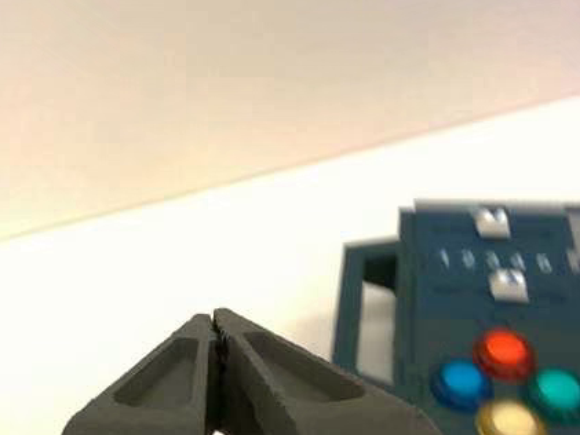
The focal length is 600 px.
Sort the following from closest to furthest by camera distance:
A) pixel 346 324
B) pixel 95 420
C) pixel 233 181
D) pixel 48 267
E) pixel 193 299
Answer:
pixel 95 420, pixel 346 324, pixel 193 299, pixel 48 267, pixel 233 181

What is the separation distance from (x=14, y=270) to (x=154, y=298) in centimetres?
16.3

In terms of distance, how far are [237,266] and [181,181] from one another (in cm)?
12.9

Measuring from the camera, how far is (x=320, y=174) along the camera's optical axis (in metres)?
0.641

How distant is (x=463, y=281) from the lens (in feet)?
1.356

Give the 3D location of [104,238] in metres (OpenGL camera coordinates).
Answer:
(-0.191, -0.022, -0.593)

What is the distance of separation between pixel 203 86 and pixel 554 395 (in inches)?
15.15

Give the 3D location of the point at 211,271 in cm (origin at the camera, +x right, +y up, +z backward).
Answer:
(-7.4, -5.1, -55.2)

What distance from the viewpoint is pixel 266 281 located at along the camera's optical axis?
1.766ft

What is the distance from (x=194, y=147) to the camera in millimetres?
607

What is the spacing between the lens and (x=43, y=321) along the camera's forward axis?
1.701ft

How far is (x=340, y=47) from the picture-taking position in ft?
1.926

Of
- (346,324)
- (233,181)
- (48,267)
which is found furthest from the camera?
(233,181)

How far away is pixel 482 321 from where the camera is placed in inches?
15.35

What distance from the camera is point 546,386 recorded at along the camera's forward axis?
347 millimetres

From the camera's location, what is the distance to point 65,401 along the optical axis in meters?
0.457

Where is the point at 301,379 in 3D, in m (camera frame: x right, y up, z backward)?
(0.001, -0.026, -0.099)

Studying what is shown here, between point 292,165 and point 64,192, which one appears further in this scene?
point 292,165

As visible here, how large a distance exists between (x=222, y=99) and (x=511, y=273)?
308mm

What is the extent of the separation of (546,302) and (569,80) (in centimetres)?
37.3

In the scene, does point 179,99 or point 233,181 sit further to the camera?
point 233,181

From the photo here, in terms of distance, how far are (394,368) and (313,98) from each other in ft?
1.058

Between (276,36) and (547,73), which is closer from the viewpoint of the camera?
(276,36)
